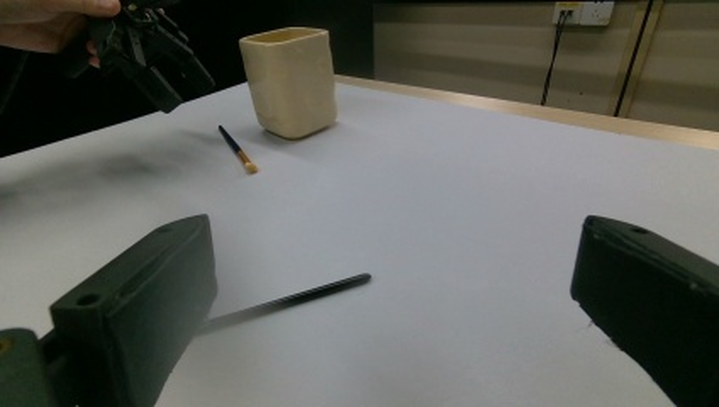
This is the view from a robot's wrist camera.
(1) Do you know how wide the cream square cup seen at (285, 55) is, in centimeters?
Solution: approx. 9.6 centimeters
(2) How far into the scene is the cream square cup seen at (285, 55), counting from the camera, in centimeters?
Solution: approx. 38.3 centimeters
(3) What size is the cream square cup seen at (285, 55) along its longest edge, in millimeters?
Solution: approx. 139 millimeters
